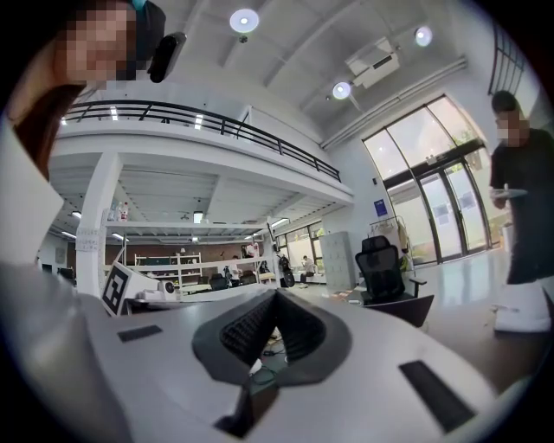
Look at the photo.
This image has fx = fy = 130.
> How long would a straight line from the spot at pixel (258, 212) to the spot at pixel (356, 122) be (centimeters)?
426.8 cm
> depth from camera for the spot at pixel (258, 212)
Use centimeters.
400.5 cm
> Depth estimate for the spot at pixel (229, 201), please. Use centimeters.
296.7 cm
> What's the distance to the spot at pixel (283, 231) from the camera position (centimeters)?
615.4 cm
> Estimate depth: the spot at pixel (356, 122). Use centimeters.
316.6 cm
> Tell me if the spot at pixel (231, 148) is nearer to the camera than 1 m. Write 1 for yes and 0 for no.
0
